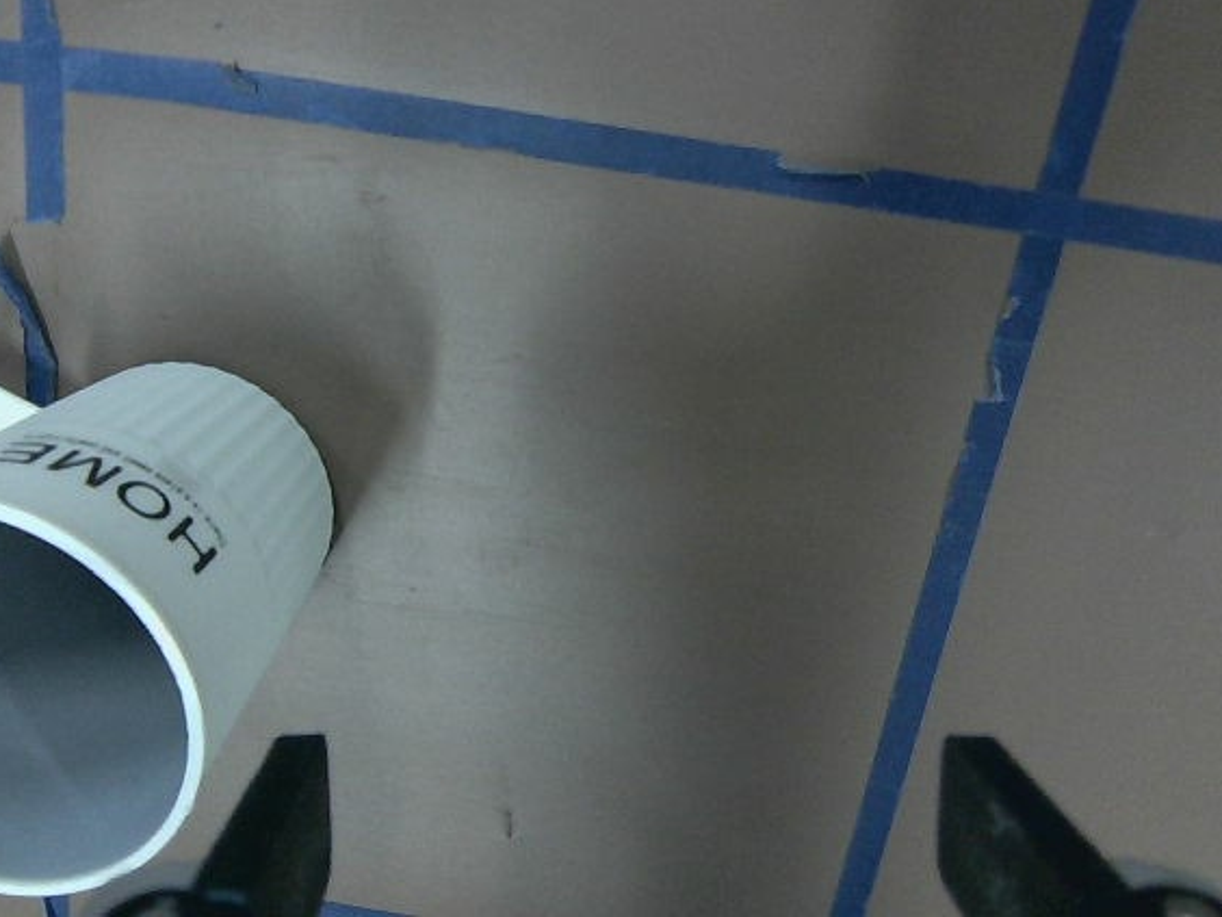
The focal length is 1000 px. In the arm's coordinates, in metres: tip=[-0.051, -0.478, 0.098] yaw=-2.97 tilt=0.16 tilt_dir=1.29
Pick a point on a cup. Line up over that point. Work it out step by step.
Cup: at (66, 636)
Where the gripper would land: (627, 517)
Offset right in the picture ≈ -0.142 m
Offset up in the picture ≈ -0.022 m
Picture right, in the arm's axes = (cos(yaw), sin(yaw)) = (cos(-2.97), sin(-2.97)) = (-0.985, -0.171)
Picture up, in the arm's axes = (-sin(yaw), cos(yaw)) = (0.171, -0.985)
Move = offset right · picture right + offset up · picture up = -0.142 · (-0.985, -0.171) + (-0.022) · (0.171, -0.985) = (0.136, 0.046) m
New position = tip + move = (-0.051, -0.478) + (0.136, 0.046) = (0.085, -0.432) m
Length of the move = √(0.136² + 0.046²) = 0.144 m
Lined up already (within 0.02 m)? 0.144 ≥ 0.02, so no
